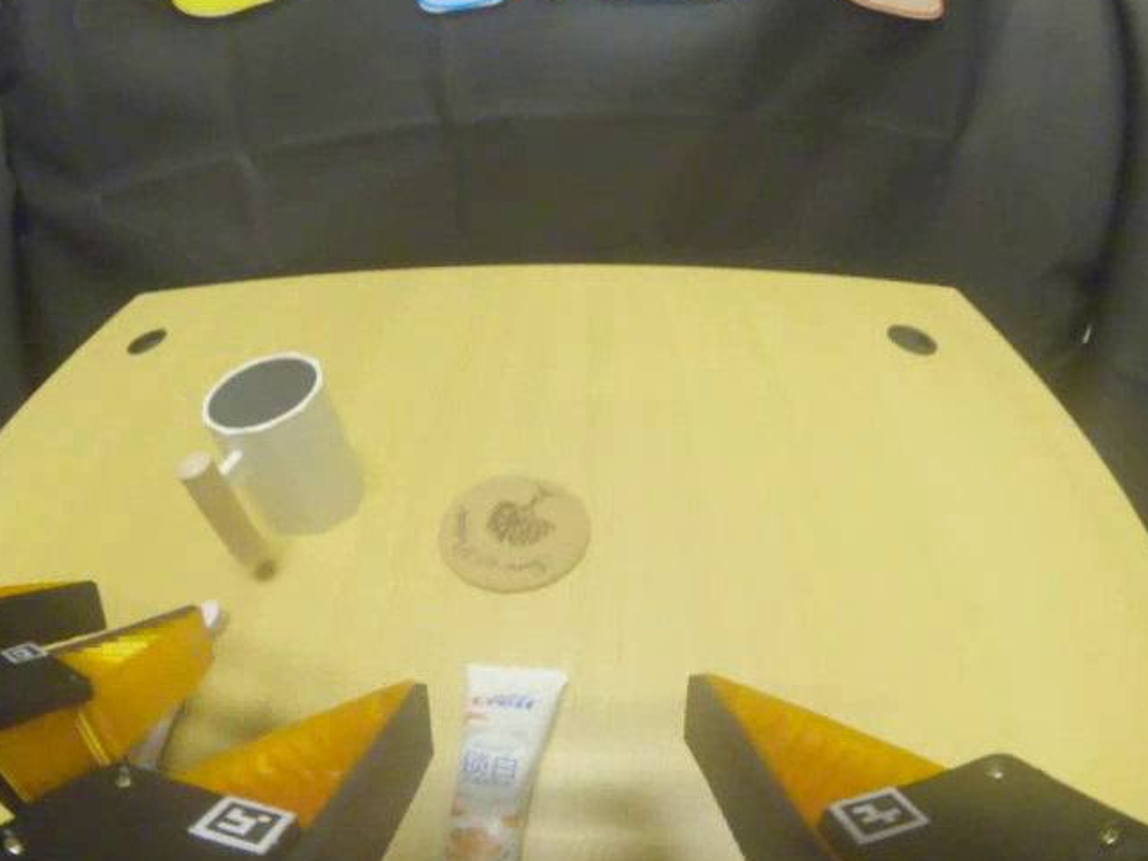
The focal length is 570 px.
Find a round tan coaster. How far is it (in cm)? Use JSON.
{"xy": [513, 527], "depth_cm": 34.7}
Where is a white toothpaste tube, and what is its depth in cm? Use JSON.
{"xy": [513, 692], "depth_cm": 24.7}
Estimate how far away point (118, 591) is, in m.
0.293
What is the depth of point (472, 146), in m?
0.587
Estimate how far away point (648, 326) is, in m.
0.534
